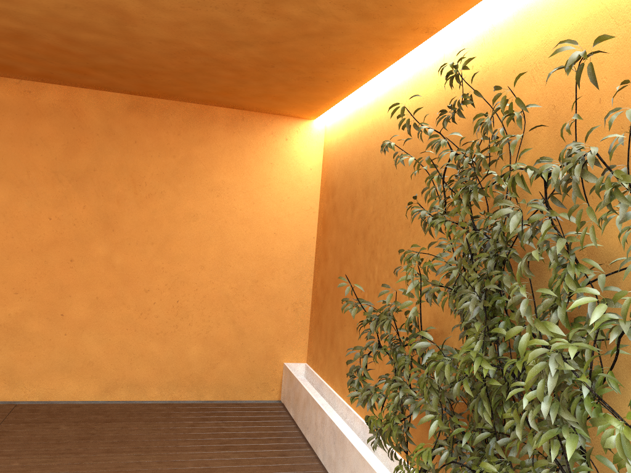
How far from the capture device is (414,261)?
2.80 m

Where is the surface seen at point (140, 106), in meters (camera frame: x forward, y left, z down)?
(5.36, 1.72, -1.28)

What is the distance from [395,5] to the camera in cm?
286

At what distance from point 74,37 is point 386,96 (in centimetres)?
227

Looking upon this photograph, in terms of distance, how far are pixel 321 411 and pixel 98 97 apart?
3.58m

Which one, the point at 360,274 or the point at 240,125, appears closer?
the point at 360,274

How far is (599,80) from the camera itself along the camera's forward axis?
2.10m

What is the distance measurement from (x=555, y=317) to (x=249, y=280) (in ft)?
13.4

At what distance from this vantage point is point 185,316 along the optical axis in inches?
217

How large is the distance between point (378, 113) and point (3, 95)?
11.4 feet

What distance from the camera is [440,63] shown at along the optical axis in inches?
133

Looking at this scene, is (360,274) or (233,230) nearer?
(360,274)

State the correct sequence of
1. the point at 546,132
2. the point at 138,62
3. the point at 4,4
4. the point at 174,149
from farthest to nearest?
the point at 174,149 > the point at 138,62 > the point at 4,4 > the point at 546,132

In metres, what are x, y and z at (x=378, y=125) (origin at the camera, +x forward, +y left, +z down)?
(4.33, -0.50, -0.88)

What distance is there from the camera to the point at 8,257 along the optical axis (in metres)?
5.08

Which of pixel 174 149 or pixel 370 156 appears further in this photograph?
pixel 174 149

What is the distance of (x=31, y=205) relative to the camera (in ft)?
16.8

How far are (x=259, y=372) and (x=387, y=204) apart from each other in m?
2.64

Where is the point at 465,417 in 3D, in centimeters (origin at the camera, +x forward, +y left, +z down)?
(281, -77, 93)

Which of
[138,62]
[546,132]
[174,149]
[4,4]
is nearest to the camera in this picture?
[546,132]

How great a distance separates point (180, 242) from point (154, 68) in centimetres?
180

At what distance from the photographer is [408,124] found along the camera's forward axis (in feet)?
9.84

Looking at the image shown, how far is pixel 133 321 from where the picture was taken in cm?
538
